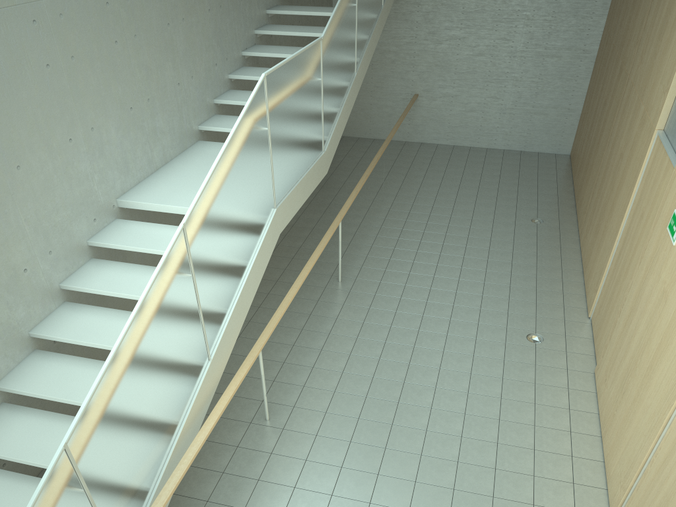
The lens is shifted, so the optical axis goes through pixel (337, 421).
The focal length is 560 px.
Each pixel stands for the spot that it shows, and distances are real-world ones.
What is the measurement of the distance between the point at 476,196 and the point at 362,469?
640 centimetres

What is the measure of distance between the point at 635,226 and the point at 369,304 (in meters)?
2.89

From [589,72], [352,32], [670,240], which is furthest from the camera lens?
[589,72]

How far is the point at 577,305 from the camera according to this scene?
6792 millimetres

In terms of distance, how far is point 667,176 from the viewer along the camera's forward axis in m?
4.69

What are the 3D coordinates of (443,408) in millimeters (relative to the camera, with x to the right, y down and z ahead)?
(1025, -127, 5426)

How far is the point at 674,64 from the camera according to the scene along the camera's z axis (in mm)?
4961

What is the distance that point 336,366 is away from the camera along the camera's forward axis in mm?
5906

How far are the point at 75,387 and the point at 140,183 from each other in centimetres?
243

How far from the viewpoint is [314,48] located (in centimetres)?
512

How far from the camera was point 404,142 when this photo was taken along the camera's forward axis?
445 inches

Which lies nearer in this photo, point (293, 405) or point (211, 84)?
point (293, 405)

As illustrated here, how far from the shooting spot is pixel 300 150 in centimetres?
524

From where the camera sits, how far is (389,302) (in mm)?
6836

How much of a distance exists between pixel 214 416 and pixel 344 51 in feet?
14.8

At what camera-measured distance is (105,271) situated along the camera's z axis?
4806 millimetres

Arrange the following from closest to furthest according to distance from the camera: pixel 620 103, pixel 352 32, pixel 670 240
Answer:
pixel 670 240
pixel 352 32
pixel 620 103

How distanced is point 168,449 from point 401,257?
5050 mm

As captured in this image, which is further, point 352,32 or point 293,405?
point 352,32

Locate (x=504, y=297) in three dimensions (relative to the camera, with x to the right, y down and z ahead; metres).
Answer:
(2.05, -1.53, 6.93)

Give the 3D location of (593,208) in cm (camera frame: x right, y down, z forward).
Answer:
(339, -283, 744)

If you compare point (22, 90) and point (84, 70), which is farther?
point (84, 70)

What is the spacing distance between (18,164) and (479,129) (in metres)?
9.28
